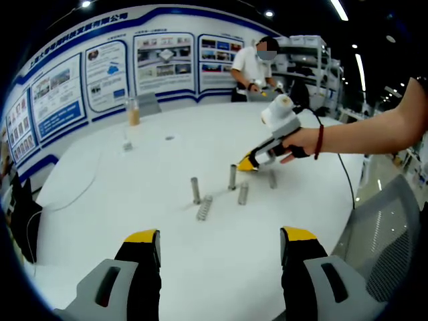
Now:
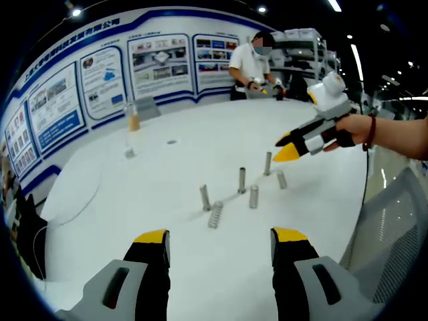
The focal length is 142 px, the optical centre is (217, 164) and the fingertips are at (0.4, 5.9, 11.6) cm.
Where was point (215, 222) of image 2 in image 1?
[204, 214]
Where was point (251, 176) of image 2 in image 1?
[241, 173]
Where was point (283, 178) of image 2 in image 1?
[273, 177]
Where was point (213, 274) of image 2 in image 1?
[199, 265]
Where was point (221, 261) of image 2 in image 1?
[207, 253]
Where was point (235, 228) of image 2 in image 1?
[223, 222]
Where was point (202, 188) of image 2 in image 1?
[194, 181]
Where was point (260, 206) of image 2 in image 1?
[249, 203]
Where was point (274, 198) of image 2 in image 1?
[263, 196]
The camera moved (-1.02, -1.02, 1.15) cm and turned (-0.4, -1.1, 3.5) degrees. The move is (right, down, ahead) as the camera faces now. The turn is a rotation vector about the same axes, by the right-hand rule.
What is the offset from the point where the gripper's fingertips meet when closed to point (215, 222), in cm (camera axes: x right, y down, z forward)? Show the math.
Same point in image 1: (204, 214)
Lens distortion: small
With the camera's turn undone = (204, 214) rotated by (0.4, 1.1, -3.5) degrees = (210, 213)
Parallax in y = 213 - 222 = -9 px, too small to triangulate
Estimated depth ≈ 22.9 cm
Right of the camera ≈ -0.4 cm
Down from the camera ≈ 10.0 cm
Offset = (right, down, depth) - fingertips = (-0.4, 10.0, 22.9) - (0.4, 5.9, 11.6) = (-0.8, 4.1, 11.3) cm
Between the fingers? no
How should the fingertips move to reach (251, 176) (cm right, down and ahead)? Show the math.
Same point in image 1: (241, 173)
Lens distortion: small
With the camera's turn undone = (241, 173) rotated by (0.4, 1.1, -3.5) degrees = (244, 170)
Parallax in x = 244 - 251 = -7 px, too small to triangulate
Estimated depth ≈ 32.9 cm
Right of the camera = (x - centre x) * depth / focal length = (251 - 217) * 32.9 / 142 = 7.9 cm
Down from the camera = (y - centre y) * depth / focal length = (176 - 164) * 32.9 / 142 = 2.8 cm
Offset = (right, down, depth) - fingertips = (7.9, 2.8, 32.9) - (0.4, 5.9, 11.6) = (7.5, -3.1, 21.3) cm
Between the fingers? no
